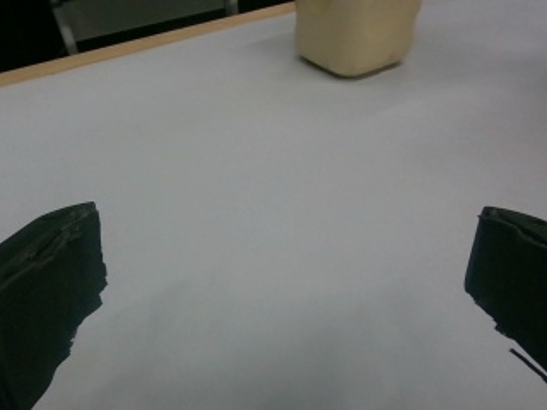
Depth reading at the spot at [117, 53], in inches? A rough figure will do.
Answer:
16 inches.
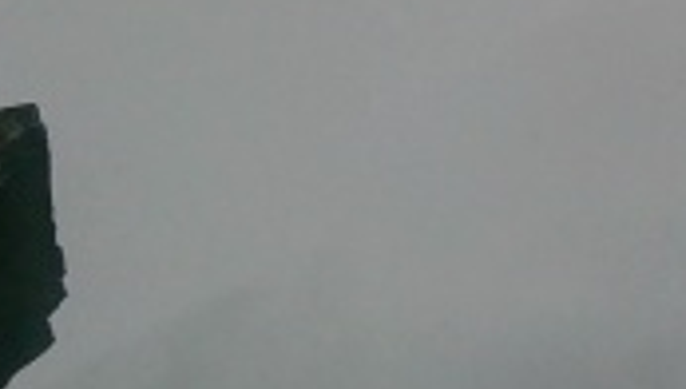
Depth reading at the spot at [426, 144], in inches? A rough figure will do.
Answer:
8 inches.
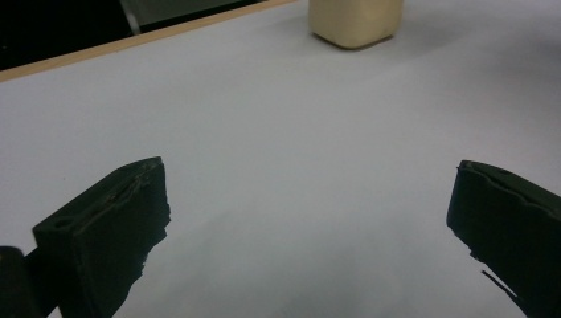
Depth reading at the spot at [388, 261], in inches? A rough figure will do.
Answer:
6 inches.
